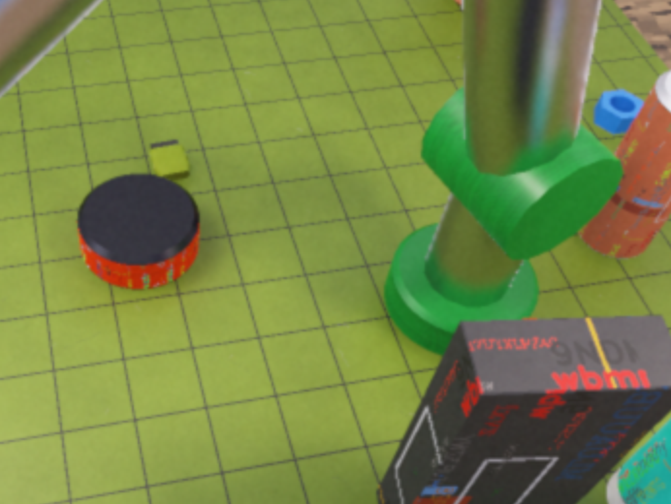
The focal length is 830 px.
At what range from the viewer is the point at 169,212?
1.867 ft

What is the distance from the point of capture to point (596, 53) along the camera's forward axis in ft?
2.661

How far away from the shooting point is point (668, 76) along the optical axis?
57.0 cm

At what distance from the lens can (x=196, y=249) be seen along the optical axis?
582mm

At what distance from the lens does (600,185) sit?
47.9 cm

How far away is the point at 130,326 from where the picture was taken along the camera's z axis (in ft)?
1.789

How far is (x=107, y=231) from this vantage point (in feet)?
1.804

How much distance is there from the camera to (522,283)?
575 mm
